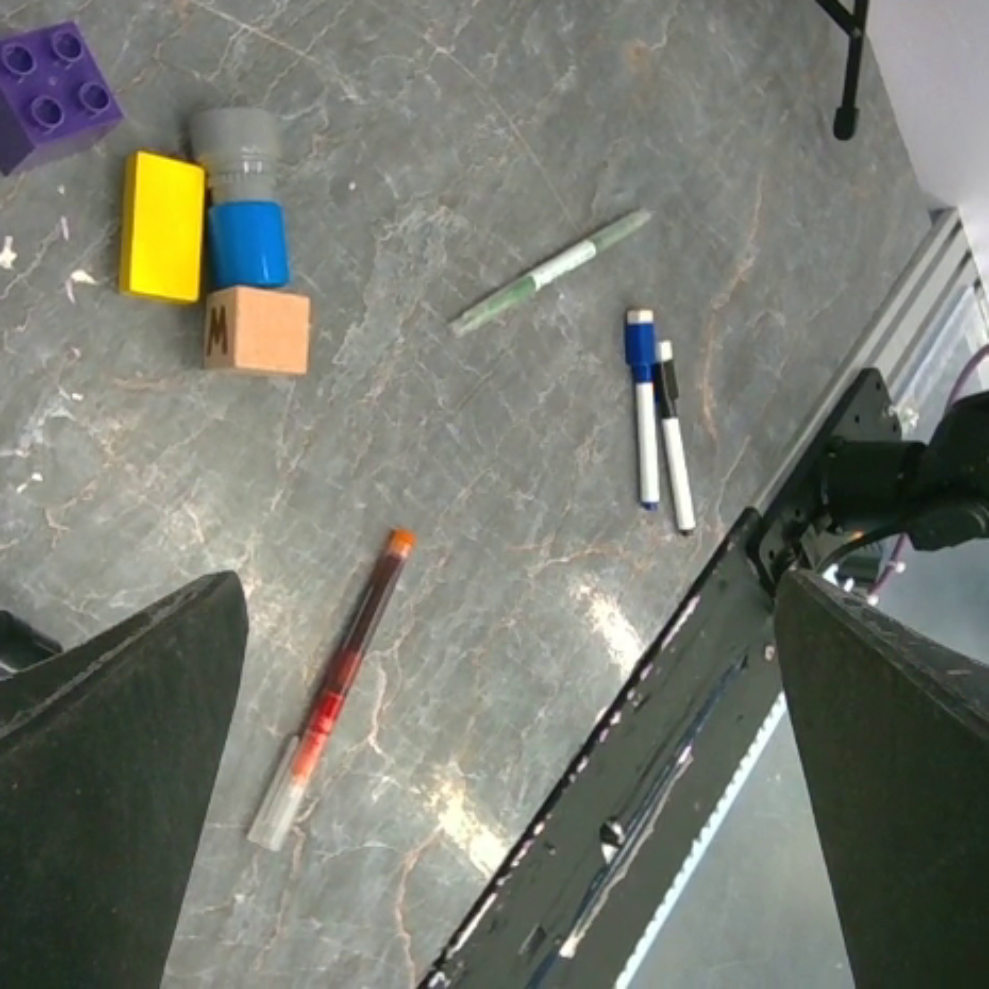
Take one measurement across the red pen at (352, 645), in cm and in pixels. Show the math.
True span ≈ 14.2 cm
Edge pixels: (262, 846), (405, 530)
Span in the image = √((405 − 262)² + (846 − 530)²) = 347 px
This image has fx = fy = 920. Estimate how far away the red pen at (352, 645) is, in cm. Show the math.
Distance = focal length × true span ÷ span in the image = 920 × 14.2 ÷ 347 = 37.6 cm
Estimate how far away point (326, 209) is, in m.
0.388
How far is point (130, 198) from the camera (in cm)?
32.5
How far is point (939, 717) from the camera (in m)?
0.092
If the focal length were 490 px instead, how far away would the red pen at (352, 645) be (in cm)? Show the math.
Distance = focal length × true span ÷ span in the image = 490 × 14.2 ÷ 347 = 20.1 cm
